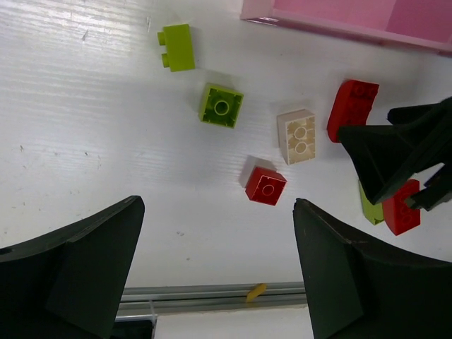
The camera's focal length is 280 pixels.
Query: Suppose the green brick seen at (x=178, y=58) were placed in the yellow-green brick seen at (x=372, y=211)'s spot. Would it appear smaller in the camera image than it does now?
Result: yes
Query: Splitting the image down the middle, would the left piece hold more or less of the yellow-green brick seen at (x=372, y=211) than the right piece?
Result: less
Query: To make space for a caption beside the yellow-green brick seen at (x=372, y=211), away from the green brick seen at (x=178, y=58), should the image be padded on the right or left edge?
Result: right
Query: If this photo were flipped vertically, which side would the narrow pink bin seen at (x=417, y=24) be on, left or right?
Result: right
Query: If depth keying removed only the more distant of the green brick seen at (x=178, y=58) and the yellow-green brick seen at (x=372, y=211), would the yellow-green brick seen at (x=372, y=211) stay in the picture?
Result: no
